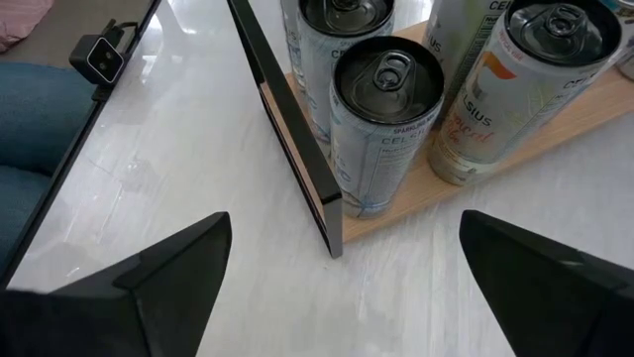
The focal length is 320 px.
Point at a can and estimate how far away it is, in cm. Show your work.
Position in the image: (388, 80)
Endpoints: (332, 127), (430, 127)
Span in the image = 430 - 332 = 98 px
Physical span ~ 5.0 cm
Depth = focal length * physical span / span in the image = 320 * 5.0 / 98 = 16.3 cm
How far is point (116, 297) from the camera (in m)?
0.054
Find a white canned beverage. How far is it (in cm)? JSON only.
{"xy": [340, 23], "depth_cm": 17.5}
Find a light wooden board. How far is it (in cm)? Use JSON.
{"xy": [606, 100], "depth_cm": 32.6}
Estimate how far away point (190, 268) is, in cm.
7.7
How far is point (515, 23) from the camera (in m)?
0.169
